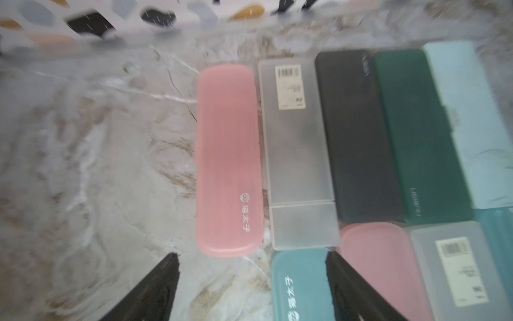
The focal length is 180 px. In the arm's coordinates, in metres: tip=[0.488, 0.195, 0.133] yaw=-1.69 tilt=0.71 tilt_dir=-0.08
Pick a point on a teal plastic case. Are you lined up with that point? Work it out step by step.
Teal plastic case: pixel (299, 286)
Going straight down, the gripper lands at: (256, 235)
Gap right in the picture ≈ 0.043 m
Gap up in the picture ≈ -0.045 m
Picture right, in the arm's axes = (cos(yaw), sin(yaw)) = (cos(-1.69), sin(-1.69)) = (-0.119, -0.993)
Picture up, in the arm's axes = (-sin(yaw), cos(yaw)) = (0.993, -0.119)
Move = gap right × picture right + gap up × picture up = 0.043 × (-0.119, -0.993) + (-0.045) × (0.993, -0.119) = (-0.050, -0.037) m
New position = tip + move = (0.488, 0.195) + (-0.050, -0.037) = (0.438, 0.158) m
Distance to move = √((-0.050)² + (-0.037)²) = 0.062 m
Lined up (within 0.02 m)? 0.062 ≥ 0.02, so no
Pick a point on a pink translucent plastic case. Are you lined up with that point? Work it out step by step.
Pink translucent plastic case: pixel (227, 161)
Going straight down, the gripper lands at: (256, 235)
Gap right in the picture ≈ -0.034 m
Gap up in the picture ≈ 0.075 m
Picture right, in the arm's axes = (cos(yaw), sin(yaw)) = (cos(-1.69), sin(-1.69)) = (-0.119, -0.993)
Picture up, in the arm's axes = (-sin(yaw), cos(yaw)) = (0.993, -0.119)
Move = gap right × picture right + gap up × picture up = -0.034 × (-0.119, -0.993) + 0.075 × (0.993, -0.119) = (0.079, 0.025) m
New position = tip + move = (0.488, 0.195) + (0.079, 0.025) = (0.567, 0.220) m
Distance to move = √(0.079² + 0.025²) = 0.083 m
Lined up (within 0.02 m)? 0.083 ≥ 0.02, so no
